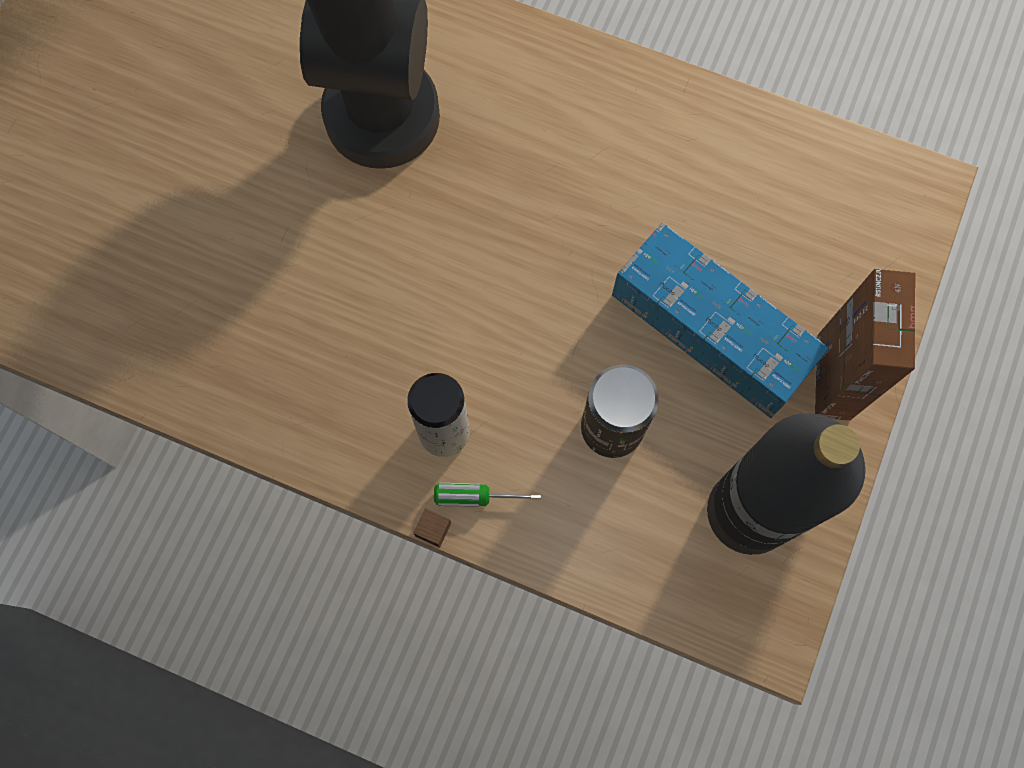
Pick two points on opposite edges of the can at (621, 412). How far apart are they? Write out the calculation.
Actual size ~ 6.2 cm
Edges: (588, 396), (648, 426)
Apparent size = sqrt((648 - 588)**2 + (426 - 396)**2) = 67 px
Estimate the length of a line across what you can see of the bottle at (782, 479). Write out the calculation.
Actual size ~ 8.9 cm
Edges: (760, 439), (810, 529)
Apparent size = sqrt((810 - 760)**2 + (529 - 439)**2) = 103 px
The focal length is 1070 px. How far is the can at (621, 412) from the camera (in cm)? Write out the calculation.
Distance from the camera = focal length * actual size / apparent size = 1070 * 6.2 / 67 = 99.0 cm
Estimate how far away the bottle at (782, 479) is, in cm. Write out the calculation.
Distance from the camera = focal length * actual size / apparent size = 1070 * 8.9 / 103 = 92.5 cm
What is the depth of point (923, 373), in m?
2.097
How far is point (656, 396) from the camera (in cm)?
100.5
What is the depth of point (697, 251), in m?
1.105
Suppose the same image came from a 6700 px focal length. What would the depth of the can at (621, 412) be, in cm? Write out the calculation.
Distance from the camera = focal length * actual size / apparent size = 6700 * 6.2 / 67 = 620.0 cm
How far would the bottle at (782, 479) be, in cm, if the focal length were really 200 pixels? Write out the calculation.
Distance from the camera = focal length * actual size / apparent size = 200 * 8.9 / 103 = 17.3 cm
